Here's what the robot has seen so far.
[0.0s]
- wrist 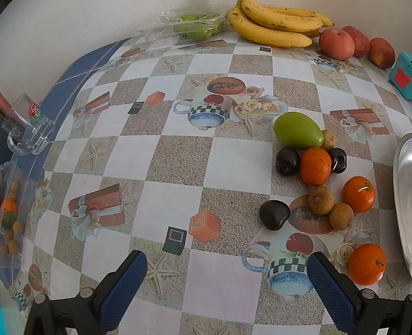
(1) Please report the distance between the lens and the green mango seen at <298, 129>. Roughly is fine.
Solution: about 17 cm
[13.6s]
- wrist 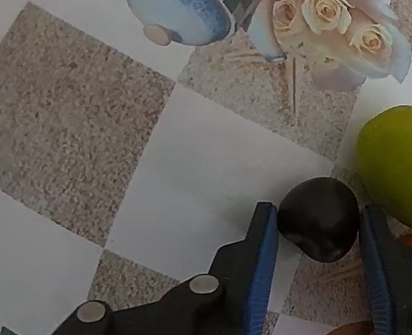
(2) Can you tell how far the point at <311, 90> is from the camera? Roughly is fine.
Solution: about 14 cm
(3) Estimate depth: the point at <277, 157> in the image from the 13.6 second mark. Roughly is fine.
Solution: about 13 cm
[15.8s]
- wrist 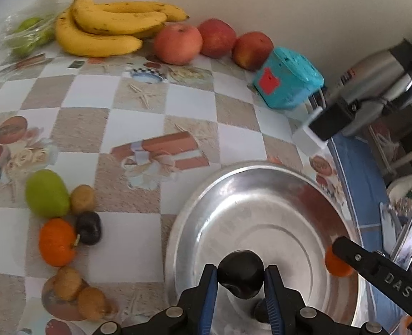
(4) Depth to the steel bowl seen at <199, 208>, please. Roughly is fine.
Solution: about 19 cm
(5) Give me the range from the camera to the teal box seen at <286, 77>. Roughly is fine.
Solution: about 29 cm
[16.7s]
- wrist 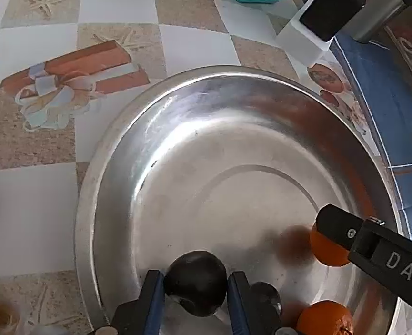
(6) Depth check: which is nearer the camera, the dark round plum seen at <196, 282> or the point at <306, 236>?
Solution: the dark round plum seen at <196, 282>
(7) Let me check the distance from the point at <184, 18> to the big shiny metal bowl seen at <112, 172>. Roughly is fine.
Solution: about 17 cm
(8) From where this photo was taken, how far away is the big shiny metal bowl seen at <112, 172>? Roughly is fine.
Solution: about 14 cm
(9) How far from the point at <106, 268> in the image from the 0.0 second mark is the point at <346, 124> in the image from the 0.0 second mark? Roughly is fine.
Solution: about 34 cm
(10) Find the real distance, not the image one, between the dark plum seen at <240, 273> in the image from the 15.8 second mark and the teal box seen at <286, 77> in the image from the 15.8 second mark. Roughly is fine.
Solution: about 29 cm
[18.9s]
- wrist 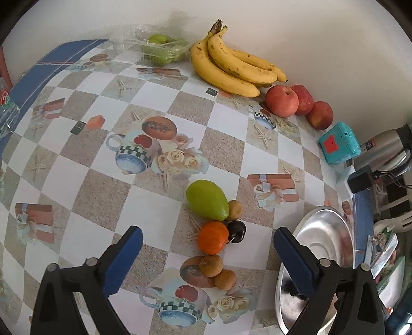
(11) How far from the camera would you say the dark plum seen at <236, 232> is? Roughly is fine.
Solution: about 17 cm
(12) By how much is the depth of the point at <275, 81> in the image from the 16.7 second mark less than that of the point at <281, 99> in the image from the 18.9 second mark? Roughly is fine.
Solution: 9 cm
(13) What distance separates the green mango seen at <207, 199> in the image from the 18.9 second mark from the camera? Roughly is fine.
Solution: about 17 cm
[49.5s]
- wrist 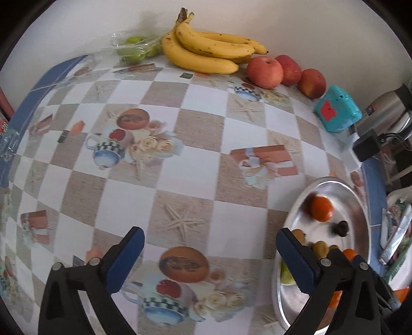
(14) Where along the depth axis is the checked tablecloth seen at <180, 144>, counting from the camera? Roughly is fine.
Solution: about 19 cm
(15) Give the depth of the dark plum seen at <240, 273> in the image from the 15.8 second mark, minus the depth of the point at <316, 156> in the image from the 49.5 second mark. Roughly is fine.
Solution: -12 cm
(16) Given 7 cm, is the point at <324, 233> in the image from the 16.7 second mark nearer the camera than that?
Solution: nope
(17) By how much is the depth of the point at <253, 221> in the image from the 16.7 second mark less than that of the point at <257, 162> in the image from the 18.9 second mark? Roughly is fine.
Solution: 6 cm
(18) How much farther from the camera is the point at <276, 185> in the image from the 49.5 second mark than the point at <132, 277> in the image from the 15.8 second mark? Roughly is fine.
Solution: 3 cm
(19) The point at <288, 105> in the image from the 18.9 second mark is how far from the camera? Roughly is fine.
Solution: about 28 cm
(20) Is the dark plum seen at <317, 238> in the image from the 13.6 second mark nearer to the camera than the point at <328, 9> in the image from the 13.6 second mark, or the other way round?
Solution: the dark plum seen at <317, 238> in the image from the 13.6 second mark
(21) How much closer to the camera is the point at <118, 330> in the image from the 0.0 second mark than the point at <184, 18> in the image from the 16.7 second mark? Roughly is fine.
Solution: 11 cm
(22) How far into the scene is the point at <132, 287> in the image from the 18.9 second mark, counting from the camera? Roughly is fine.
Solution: about 13 cm
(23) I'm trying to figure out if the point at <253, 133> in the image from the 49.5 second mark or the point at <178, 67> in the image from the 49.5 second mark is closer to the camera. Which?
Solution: the point at <253, 133> in the image from the 49.5 second mark
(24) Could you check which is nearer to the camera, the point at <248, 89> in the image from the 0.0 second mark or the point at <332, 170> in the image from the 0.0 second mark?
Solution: the point at <332, 170> in the image from the 0.0 second mark
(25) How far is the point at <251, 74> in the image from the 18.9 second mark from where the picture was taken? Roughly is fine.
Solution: about 27 cm
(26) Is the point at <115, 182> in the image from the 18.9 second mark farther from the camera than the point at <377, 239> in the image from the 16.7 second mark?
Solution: yep
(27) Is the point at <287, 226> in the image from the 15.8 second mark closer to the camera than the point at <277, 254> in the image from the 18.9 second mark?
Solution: nope
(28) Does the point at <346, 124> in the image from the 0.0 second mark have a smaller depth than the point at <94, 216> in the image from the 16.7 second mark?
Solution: nope
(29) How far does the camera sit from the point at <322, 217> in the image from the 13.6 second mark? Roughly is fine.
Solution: about 11 cm
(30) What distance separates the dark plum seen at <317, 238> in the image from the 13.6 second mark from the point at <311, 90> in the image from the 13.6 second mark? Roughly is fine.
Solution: about 6 cm
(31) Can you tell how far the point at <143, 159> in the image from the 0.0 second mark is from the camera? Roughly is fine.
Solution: about 22 cm
